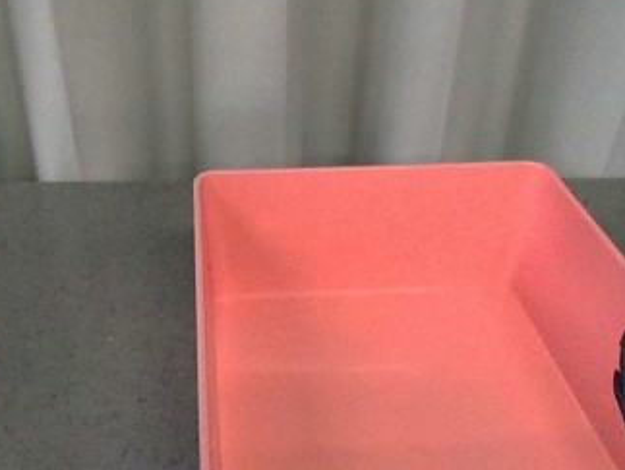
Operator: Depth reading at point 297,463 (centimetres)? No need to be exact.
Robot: 45
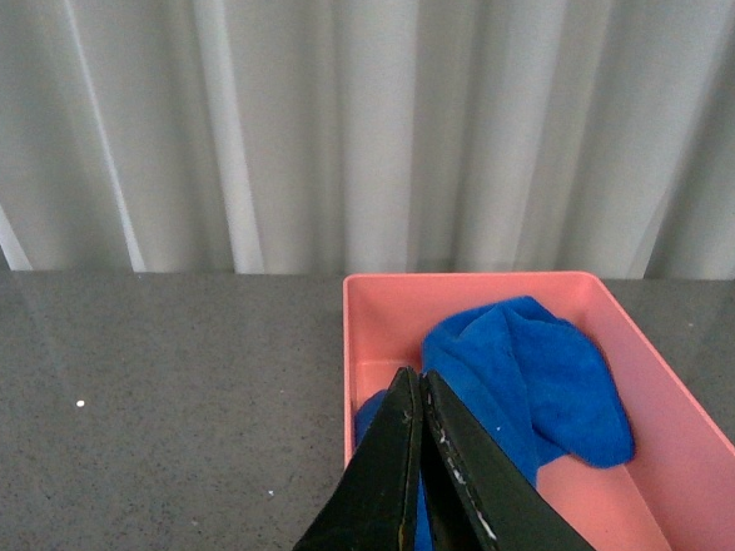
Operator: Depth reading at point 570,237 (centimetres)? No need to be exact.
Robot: 69
